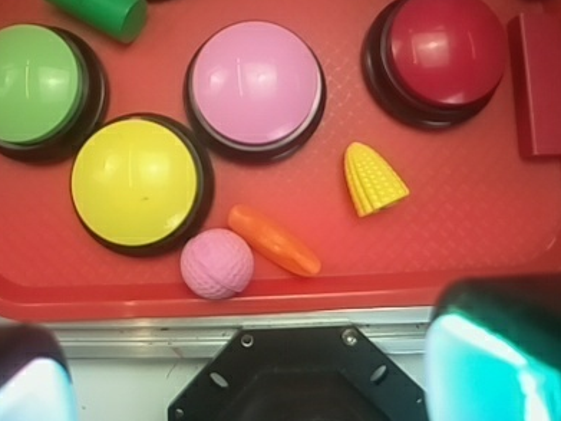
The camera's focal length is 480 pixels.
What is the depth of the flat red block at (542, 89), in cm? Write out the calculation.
Actual size ≈ 9.0 cm
Edge pixels: (536, 15), (549, 157)
Apparent size = sqrt((549 - 536)^2 + (157 - 15)^2) = 143 px
Distance from the camera = focal length * actual size / apparent size = 480 * 9.0 / 143 = 30.2 cm
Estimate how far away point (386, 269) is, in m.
0.29
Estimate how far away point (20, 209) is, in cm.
28.8
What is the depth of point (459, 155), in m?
0.29
